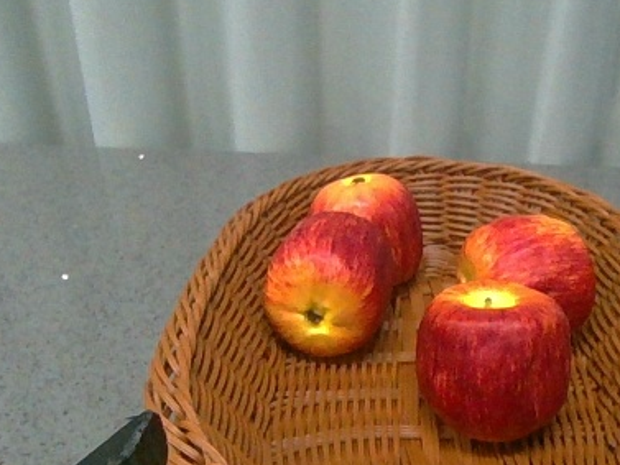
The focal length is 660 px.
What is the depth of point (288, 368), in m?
0.338
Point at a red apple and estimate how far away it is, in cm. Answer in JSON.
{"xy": [374, 196], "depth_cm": 37.8}
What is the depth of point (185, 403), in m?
0.234
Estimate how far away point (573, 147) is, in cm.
66.4
